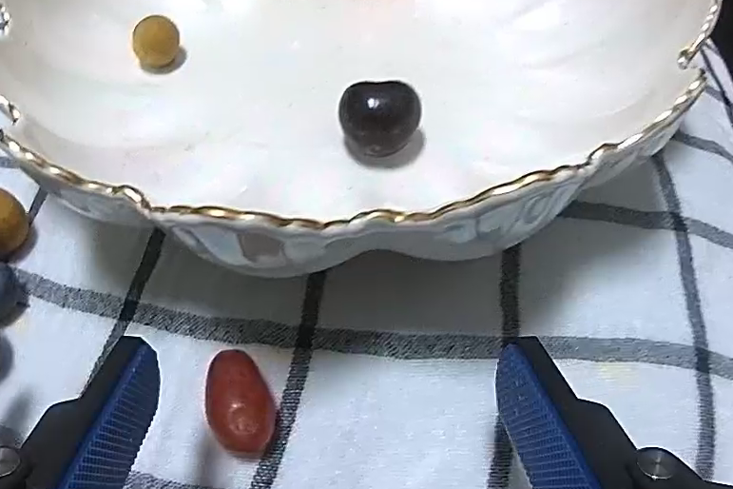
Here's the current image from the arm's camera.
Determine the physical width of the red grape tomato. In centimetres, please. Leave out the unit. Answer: 1.9
